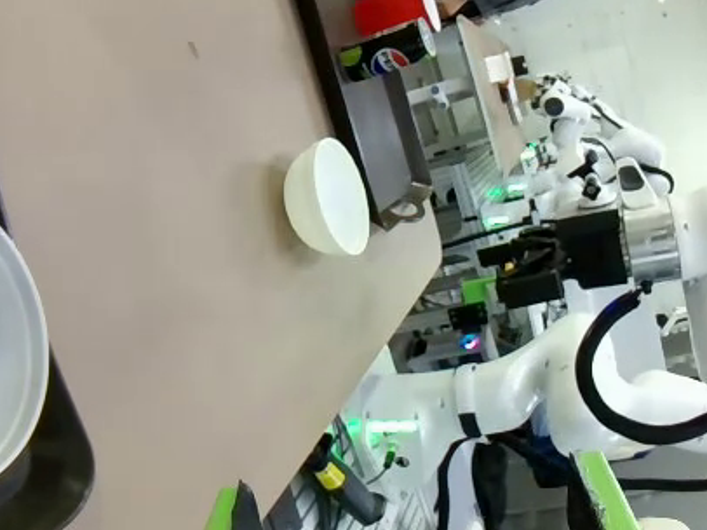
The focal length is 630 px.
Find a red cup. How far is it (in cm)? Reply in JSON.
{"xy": [401, 2], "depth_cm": 85.0}
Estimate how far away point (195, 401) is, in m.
0.44
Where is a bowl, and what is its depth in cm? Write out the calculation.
Location: (323, 189)
Endpoints: (308, 148), (344, 255)
Size in pixels = √((344 - 308)² + (255 - 148)²) = 113 px
True size ≈ 10.5 cm
Distance = focal length × true size / size in pixels = 630 × 10.5 / 113 = 58.5 cm
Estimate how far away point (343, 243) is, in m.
0.60
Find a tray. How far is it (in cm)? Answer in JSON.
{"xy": [370, 110], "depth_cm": 86.8}
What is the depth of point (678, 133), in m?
3.99
